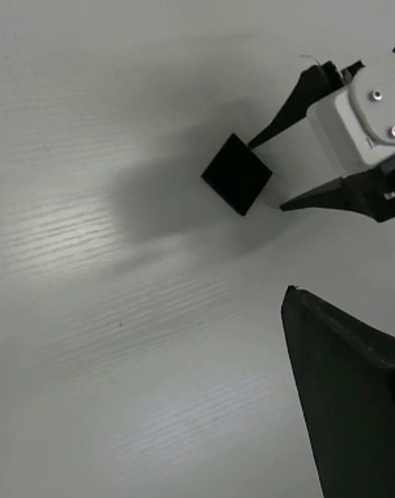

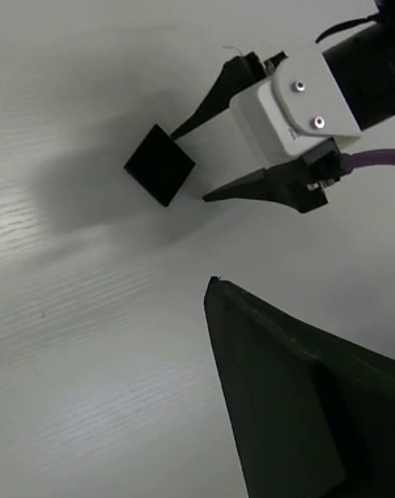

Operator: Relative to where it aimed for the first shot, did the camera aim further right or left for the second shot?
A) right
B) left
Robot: A
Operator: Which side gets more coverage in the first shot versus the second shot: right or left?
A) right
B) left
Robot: B
